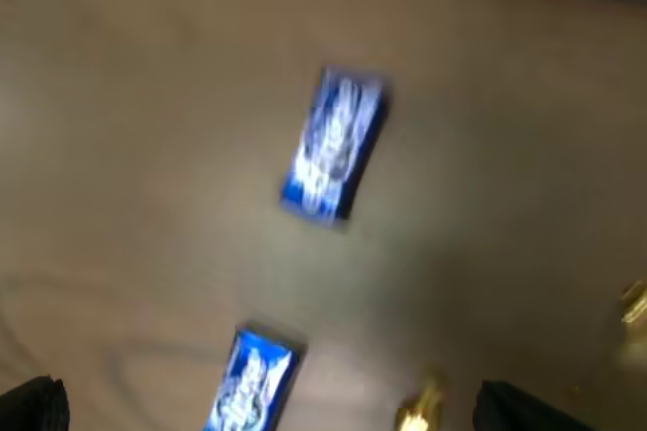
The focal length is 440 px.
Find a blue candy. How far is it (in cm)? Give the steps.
Position in the image: (247, 402)
Edges: (218, 388), (282, 412)
Apparent size = sqrt((282 - 218)^2 + (412 - 388)^2) = 68 px
Physical size: about 3.9 cm
Distance = focal length * physical size / apparent size = 440 * 3.9 / 68 = 25.2 cm
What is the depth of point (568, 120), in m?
0.227
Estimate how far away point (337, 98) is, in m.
0.237
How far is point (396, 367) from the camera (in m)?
0.243
